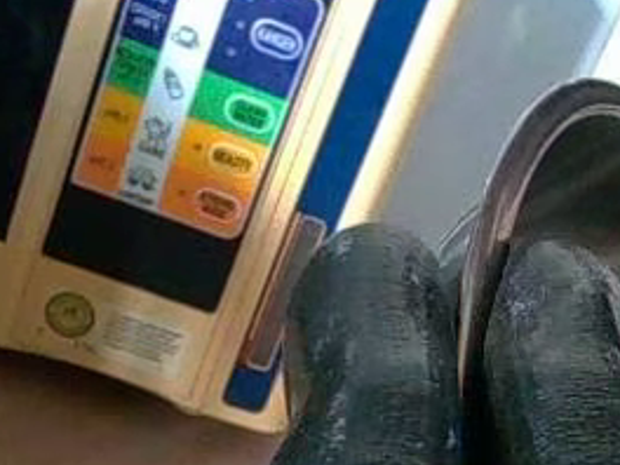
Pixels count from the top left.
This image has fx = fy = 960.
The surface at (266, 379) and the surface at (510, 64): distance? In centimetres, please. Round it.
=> 24 cm
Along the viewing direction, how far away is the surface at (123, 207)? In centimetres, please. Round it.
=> 36 cm
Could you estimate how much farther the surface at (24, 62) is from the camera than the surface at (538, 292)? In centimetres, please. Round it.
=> 27 cm
